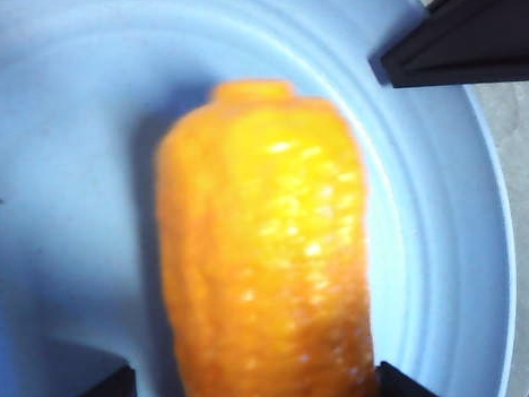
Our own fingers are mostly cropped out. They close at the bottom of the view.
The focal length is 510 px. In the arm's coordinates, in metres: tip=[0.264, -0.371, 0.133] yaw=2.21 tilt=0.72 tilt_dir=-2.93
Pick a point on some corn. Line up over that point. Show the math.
Corn: at (271, 321)
Where the gripper would land: (261, 378)
Offset right in the picture ≈ -0.006 m
Offset up in the picture ≈ 0.011 m
Picture right, in the arm's axes = (cos(yaw), sin(yaw)) = (cos(2.21), sin(2.21)) = (-0.597, 0.803)
Picture up, in the arm's axes = (-sin(yaw), cos(yaw)) = (-0.803, -0.597)
Move = offset right × picture right + offset up × picture up = -0.006 × (-0.597, 0.803) + 0.011 × (-0.803, -0.597) = (-0.005, -0.011) m
Goal = tip + move = (0.264, -0.371) + (-0.005, -0.011) = (0.259, -0.382) m
Length of the move = √((-0.005)² + (-0.011)²) = 0.012 m
Lined up before moving (within 0.02 m)? 0.012 < 0.02, so yes
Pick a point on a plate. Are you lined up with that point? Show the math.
Plate: at (23, 154)
Where the gripper would land: (261, 378)
Offset right in the picture ≈ -0.059 m
Offset up in the picture ≈ 0.058 m
Picture right, in the arm's axes = (cos(yaw), sin(yaw)) = (cos(2.21), sin(2.21)) = (-0.597, 0.803)
Picture up, in the arm's axes = (-sin(yaw), cos(yaw)) = (-0.803, -0.597)
Move = offset right × picture right + offset up × picture up = -0.059 × (-0.597, 0.803) + 0.058 × (-0.803, -0.597) = (-0.011, -0.082) m
Goal = tip + move = (0.264, -0.371) + (-0.011, -0.082) = (0.253, -0.453) m
Length of the move = √((-0.011)² + (-0.082)²) = 0.083 m
Lined up (within 0.02 m)? 0.083 ≥ 0.02, so no
